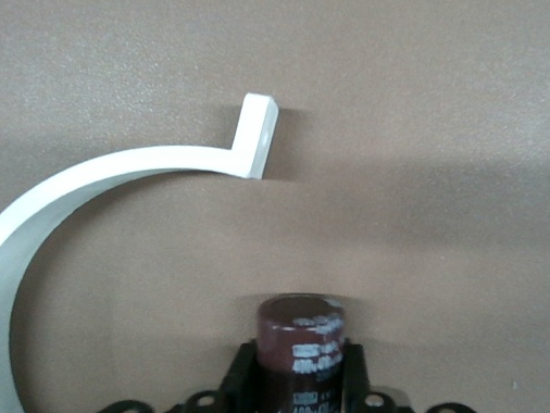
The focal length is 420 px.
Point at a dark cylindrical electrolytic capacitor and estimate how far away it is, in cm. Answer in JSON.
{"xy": [299, 325], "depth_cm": 13.3}
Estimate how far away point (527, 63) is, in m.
0.144
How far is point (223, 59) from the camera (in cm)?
14.3
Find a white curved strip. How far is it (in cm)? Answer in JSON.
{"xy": [8, 246], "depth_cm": 13.0}
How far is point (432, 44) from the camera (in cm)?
14.3
